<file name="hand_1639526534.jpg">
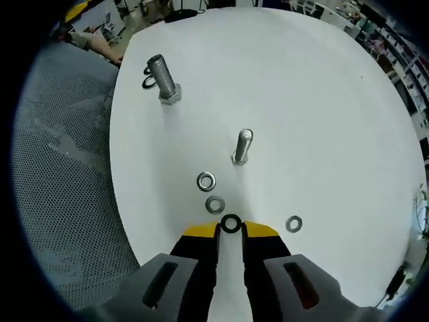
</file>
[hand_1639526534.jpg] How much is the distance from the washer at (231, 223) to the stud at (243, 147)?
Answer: Roughly 7.9 centimetres.
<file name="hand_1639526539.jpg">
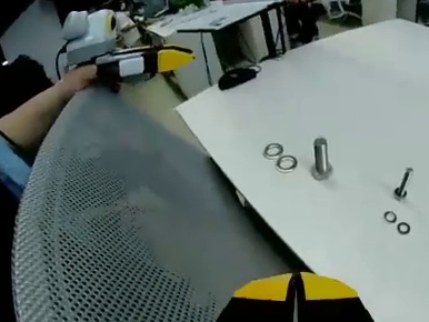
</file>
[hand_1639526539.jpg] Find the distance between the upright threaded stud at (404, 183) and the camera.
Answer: Roughly 22.9 centimetres.
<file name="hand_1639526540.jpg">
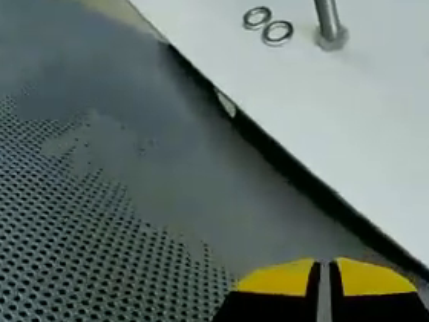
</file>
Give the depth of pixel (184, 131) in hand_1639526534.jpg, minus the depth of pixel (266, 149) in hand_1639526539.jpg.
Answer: -25.9 centimetres.
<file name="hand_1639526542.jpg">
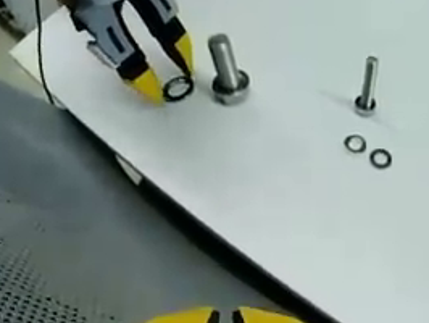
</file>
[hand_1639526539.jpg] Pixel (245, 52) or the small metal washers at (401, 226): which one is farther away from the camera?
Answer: Pixel (245, 52).
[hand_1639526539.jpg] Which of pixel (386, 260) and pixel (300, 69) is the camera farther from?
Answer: Pixel (300, 69).
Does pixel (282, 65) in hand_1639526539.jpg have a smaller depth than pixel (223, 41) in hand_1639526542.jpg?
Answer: No.
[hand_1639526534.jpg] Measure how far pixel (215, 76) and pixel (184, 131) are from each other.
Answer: Roughly 9.8 centimetres.
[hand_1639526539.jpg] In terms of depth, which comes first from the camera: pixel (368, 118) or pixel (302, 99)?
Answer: Pixel (368, 118).
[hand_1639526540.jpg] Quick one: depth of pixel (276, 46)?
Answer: Roughly 31.8 centimetres.
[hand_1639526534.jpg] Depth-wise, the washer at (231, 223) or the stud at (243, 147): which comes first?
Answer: The stud.
